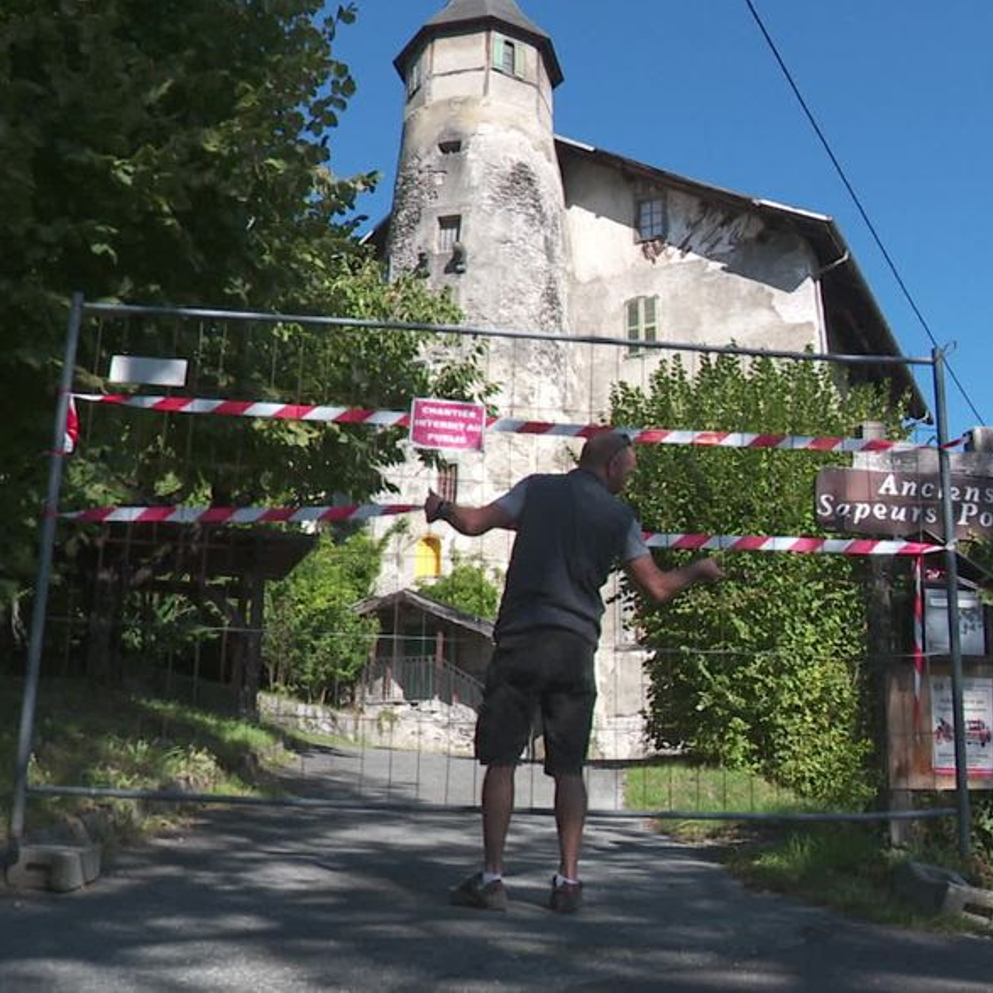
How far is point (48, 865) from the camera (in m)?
4.96
